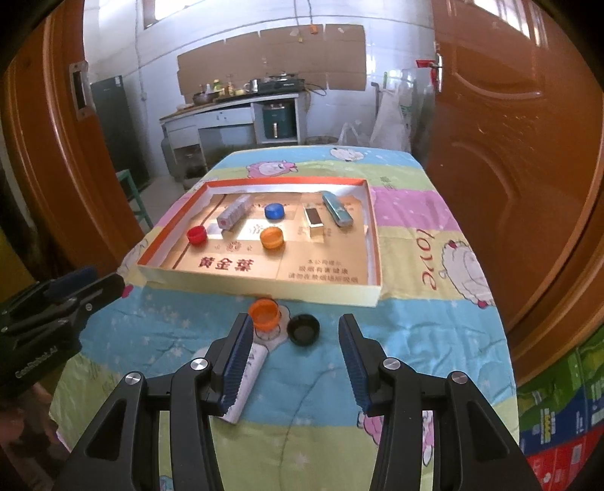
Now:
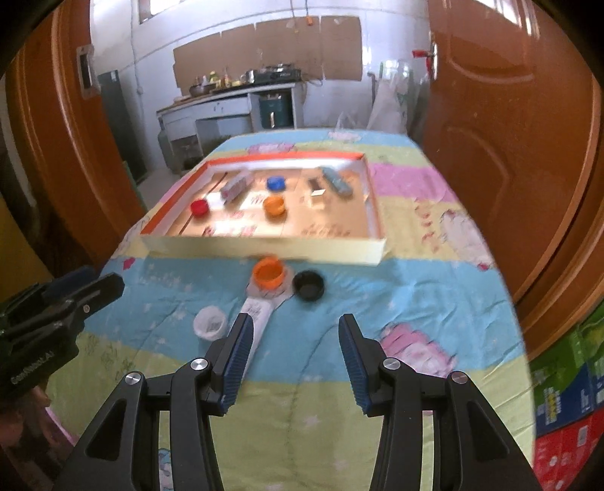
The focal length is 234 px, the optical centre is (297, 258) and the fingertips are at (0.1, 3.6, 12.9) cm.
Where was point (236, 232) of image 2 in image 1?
[232, 266]
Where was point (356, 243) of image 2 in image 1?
[353, 286]
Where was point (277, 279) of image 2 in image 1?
[272, 321]
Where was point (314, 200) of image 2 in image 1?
[313, 232]
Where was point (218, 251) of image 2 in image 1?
[215, 287]
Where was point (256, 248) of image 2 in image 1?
[252, 286]
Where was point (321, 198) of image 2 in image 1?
[320, 230]
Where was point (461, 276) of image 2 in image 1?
[459, 315]
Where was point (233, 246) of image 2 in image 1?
[229, 282]
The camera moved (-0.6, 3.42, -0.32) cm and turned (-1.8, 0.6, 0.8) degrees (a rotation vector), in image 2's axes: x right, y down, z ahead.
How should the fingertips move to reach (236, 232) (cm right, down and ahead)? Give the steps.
Same point in image 1: (232, 266)
Lens distortion: small
Corrected for the turn = (232, 266) rotated by (1.8, -0.6, -0.8) degrees = (229, 260)
Disparity in y = 260 - 232 = 28 px
Pixels from centre = 260 - 258 = 2 px
Depth = (focal length * move down - pixels from centre * move ahead) / disparity = (234 * 3.42 - 2 * (-0.32)) / 28 = (800.28 - (-0.64)) / 28 = 800.92 / 28 = 28.6 cm
Right of the camera: about -7.8 cm
Down from the camera: about -3.3 cm
From the fingertips = (right, down, depth) - fingertips = (-7.8, -3.3, 28.6) - (0.1, 3.6, 12.9) = (-7.9, -6.9, 15.7) cm
Between the fingers? no
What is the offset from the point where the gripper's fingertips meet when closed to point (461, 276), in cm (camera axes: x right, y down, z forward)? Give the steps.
Same point in image 1: (459, 315)
Lens distortion: too large to triangulate
Depth by eye: about 21.0 cm
Right of the camera: about 17.9 cm
Down from the camera: about 1.9 cm
From the fingertips = (right, down, depth) - fingertips = (17.9, 1.9, 21.0) - (0.1, 3.6, 12.9) = (17.8, -1.7, 8.1) cm
Between the fingers? no
